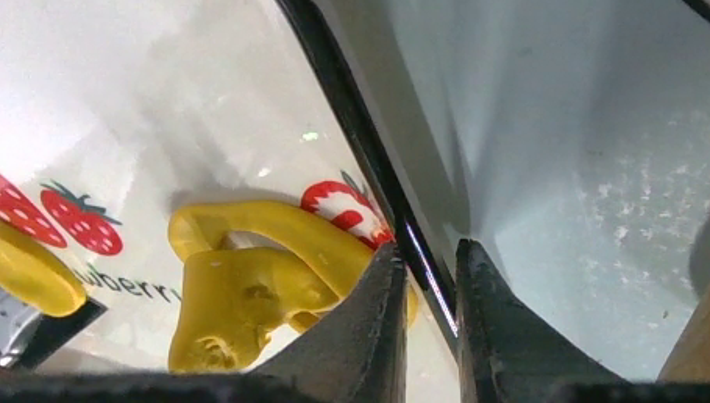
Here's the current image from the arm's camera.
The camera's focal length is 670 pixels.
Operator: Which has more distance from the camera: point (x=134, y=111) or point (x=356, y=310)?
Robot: point (x=134, y=111)
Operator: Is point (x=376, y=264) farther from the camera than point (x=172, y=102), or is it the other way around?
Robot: point (x=172, y=102)
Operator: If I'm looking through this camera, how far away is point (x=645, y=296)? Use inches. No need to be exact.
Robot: 5 inches
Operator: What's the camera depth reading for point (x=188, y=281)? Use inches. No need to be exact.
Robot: 7 inches
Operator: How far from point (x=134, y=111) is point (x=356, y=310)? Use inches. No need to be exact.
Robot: 4 inches
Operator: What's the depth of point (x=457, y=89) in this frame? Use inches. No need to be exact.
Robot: 5 inches
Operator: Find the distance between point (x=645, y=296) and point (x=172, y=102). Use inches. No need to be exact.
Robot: 5 inches
